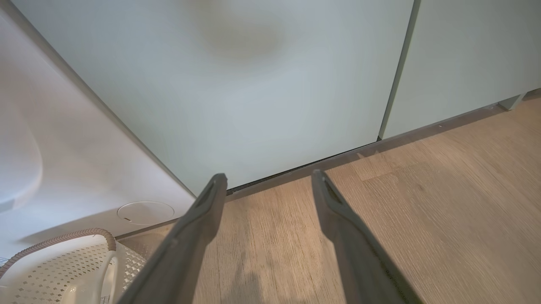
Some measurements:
<question>How much more distant from the viewpoint is the spot at (206, 166) than the spot at (359, 259)? Answer in a sentence.</question>
<answer>I'd say 0.318 m.</answer>
<question>The spot at (296, 44): less than 0.4 m from camera?</question>
<answer>Yes.</answer>
<question>how far is it the spot at (206, 166) to the spot at (169, 40)
Tell me briefly.</question>
<answer>About 0.221 m apart.</answer>
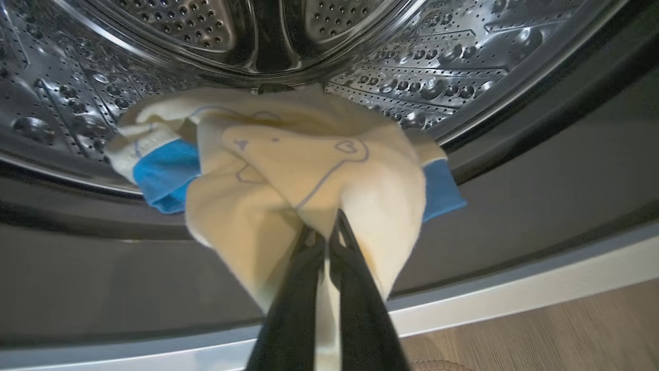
<question>How much more distant from the viewpoint is the spot at (194, 78) than the spot at (472, 19)? Answer in a sentence.</question>
<answer>I'd say 0.076 m.</answer>
<question>The spot at (388, 21): less than 0.1 m from camera?</question>
<answer>No.</answer>
<question>how far is it the spot at (406, 72) to the spot at (194, 78)
Tell me briefly.</question>
<answer>About 0.256 m apart.</answer>
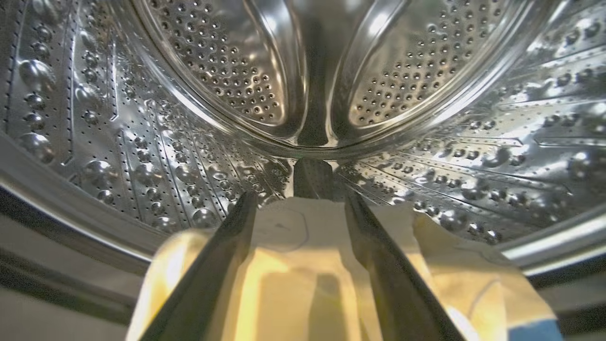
<question>How much more distant from the viewpoint is the spot at (241, 53) than the spot at (523, 144)? Answer in a sentence.</question>
<answer>I'd say 0.084 m.</answer>
<question>The spot at (61, 96): less than 0.4 m from camera?</question>
<answer>Yes.</answer>
<question>how far is it the spot at (191, 160) to the spot at (241, 53)
Tell me briefly.</question>
<answer>About 0.144 m apart.</answer>
